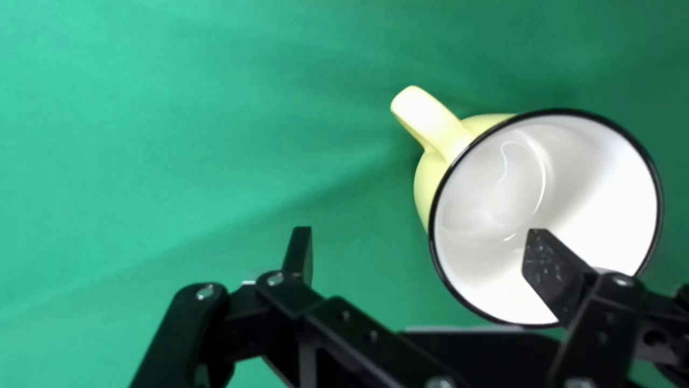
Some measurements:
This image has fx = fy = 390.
distance from camera to the spot at [639, 119] (inches) ... 9.1
the spot at [347, 96] distance from lens (inches) ... 9.2
estimated depth of the spot at [140, 242] (inches) ... 10.3
estimated depth of the spot at [547, 81] (inches) ... 8.9
the spot at [547, 81]–the spot at [639, 119] distance (inches) ... 2.3
distance camera to the spot at [358, 171] (inches) ... 9.6
